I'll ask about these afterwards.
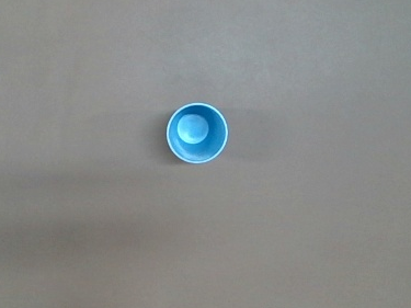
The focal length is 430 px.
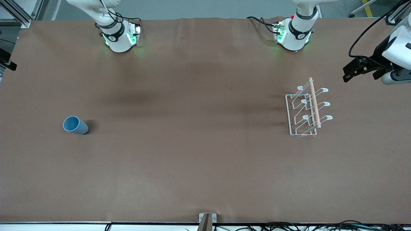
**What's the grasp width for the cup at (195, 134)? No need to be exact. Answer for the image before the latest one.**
9 centimetres

